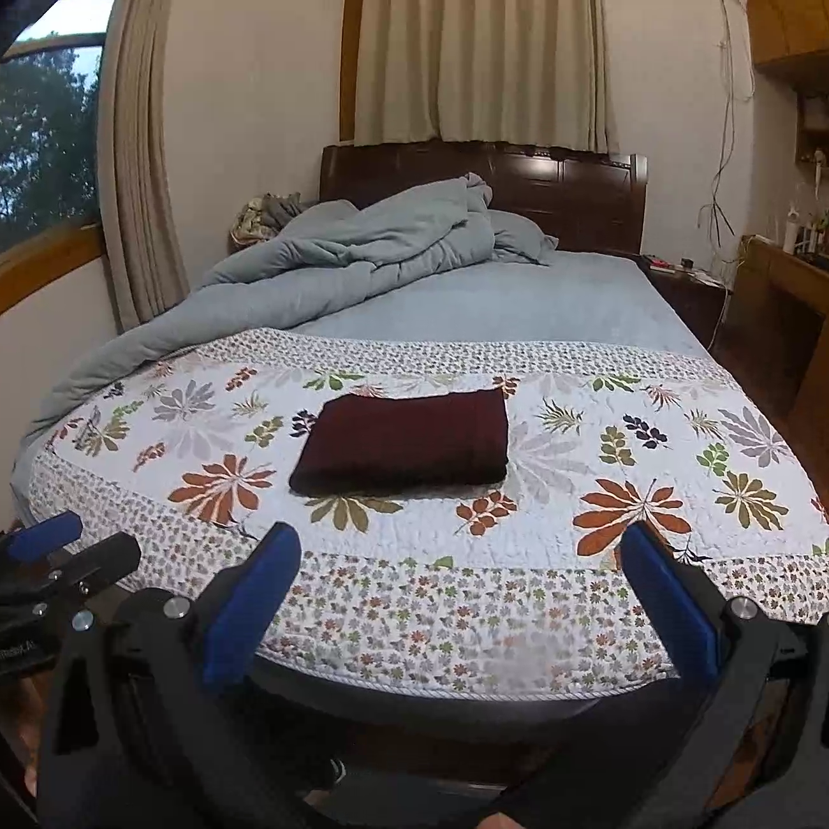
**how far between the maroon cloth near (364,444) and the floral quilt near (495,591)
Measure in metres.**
roughly 0.287 m

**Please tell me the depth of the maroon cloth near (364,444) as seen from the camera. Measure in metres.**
About 0.568 m.

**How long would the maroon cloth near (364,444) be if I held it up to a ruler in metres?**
Looks like 0.312 m.

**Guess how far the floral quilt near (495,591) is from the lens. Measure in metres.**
The floral quilt near (495,591) sits about 0.410 m away.

